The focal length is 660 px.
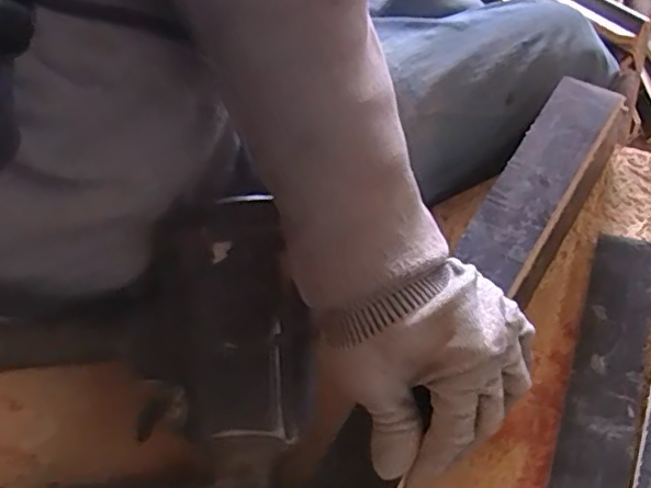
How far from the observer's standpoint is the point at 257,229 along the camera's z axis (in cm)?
41.4

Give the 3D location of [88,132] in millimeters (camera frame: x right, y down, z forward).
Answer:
(-114, -56, 384)

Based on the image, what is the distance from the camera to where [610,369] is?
412 mm

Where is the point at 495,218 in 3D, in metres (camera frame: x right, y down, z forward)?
(0.116, -0.018, 0.436)

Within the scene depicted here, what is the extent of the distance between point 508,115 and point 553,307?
155 mm

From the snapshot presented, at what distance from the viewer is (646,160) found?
50.1 centimetres

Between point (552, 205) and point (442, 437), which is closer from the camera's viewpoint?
point (442, 437)

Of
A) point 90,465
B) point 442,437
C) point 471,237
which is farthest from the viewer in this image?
point 90,465

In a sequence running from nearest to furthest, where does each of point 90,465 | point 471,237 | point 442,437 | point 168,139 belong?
point 442,437
point 168,139
point 471,237
point 90,465

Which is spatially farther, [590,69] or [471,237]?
[590,69]

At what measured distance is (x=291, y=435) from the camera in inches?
15.72

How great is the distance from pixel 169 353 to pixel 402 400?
0.496 feet

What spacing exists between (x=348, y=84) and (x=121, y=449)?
302mm

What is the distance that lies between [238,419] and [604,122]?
0.317 metres

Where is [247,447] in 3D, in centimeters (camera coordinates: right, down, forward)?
(-4.1, 11.9, 40.2)

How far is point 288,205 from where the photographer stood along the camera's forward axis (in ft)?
1.159

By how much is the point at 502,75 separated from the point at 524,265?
0.541ft

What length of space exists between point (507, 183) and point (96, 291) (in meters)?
0.272

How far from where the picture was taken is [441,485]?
0.421 meters

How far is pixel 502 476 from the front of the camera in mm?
408

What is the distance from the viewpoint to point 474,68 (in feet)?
1.621

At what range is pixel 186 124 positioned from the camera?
1.304 ft

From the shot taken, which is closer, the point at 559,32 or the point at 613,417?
the point at 613,417
